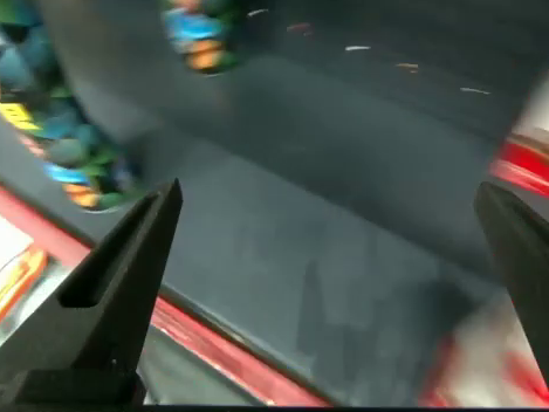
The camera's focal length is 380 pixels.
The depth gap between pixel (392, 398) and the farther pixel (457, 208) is 7.6 cm.
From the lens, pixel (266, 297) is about 31.2 cm away.
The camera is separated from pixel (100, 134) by 33.4 cm.
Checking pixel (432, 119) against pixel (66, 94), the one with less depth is pixel (66, 94).
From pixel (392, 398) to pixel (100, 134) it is 31.4 cm.
